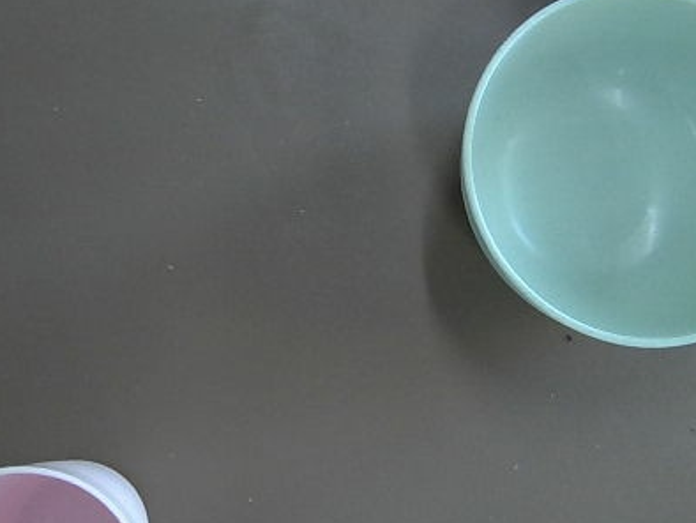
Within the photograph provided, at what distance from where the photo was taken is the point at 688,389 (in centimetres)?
35.3

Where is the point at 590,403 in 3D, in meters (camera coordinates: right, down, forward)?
(0.102, 0.060, 0.348)

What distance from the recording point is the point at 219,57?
13.52 inches

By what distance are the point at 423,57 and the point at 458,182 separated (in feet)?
0.186

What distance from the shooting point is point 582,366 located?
1.144 ft

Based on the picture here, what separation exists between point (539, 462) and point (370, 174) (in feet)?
0.458

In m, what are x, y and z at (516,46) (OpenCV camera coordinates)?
(0.061, -0.078, 0.300)

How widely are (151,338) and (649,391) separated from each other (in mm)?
210

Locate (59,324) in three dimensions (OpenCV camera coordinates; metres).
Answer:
(-0.116, 0.025, 0.326)

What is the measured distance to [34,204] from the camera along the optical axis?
329 mm

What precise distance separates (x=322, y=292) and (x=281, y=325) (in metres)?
0.022

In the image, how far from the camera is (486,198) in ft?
1.070

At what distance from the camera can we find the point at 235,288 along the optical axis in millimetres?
335

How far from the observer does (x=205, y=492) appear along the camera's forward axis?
0.326m

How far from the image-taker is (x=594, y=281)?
0.340m

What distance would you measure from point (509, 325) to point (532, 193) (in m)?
0.057

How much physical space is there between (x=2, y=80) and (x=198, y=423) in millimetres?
162

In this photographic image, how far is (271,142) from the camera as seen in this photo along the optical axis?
342 millimetres
